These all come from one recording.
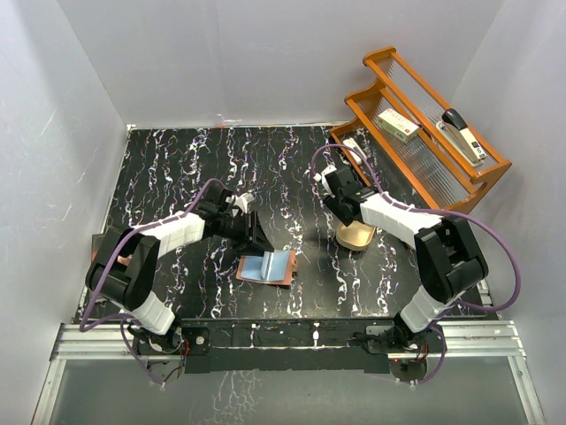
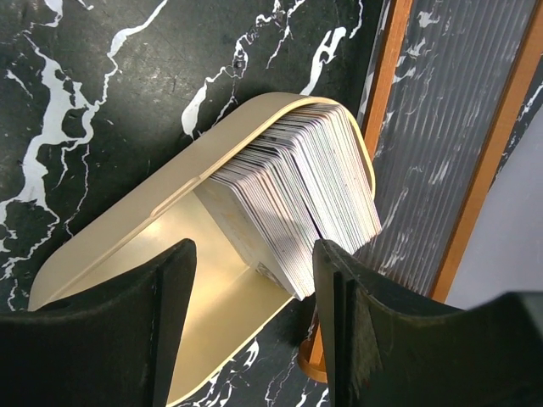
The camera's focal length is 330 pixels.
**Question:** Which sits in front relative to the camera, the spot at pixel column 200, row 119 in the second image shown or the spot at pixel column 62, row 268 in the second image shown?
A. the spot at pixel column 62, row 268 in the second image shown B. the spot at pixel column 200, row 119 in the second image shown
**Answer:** A

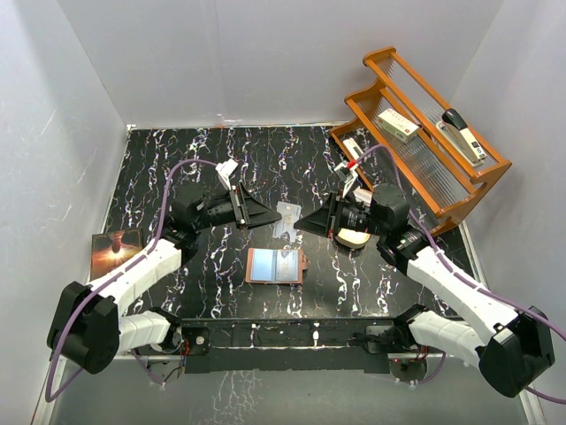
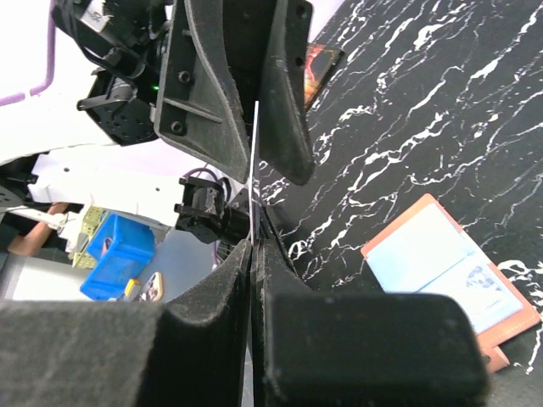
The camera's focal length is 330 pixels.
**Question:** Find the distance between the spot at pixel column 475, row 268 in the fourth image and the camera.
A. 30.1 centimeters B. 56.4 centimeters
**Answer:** A

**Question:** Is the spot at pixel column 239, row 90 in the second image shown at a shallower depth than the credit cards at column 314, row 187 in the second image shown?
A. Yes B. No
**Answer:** B

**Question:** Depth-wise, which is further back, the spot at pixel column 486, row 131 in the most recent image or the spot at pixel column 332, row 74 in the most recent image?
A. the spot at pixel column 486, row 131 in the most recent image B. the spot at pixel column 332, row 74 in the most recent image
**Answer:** B

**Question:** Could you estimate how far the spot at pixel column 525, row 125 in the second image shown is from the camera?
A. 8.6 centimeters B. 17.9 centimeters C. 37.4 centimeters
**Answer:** C

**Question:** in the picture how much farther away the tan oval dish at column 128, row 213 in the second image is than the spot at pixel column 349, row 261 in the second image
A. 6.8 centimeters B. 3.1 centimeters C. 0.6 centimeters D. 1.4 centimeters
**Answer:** B

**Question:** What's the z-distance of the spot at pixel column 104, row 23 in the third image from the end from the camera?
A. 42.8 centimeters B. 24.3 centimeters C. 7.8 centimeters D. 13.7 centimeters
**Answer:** D

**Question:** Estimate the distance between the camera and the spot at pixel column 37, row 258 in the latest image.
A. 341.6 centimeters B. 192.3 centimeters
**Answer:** B

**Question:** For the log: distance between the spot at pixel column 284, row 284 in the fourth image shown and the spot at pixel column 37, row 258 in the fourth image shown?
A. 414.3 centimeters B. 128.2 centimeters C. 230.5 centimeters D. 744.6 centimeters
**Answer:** C

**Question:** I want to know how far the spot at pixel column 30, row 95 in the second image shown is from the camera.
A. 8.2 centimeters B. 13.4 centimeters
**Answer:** B

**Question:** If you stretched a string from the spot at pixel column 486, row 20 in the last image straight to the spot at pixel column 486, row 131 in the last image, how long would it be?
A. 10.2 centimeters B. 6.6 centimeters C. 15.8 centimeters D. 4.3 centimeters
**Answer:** C

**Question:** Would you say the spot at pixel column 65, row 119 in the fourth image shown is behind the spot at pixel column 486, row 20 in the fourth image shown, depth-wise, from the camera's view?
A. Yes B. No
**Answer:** B

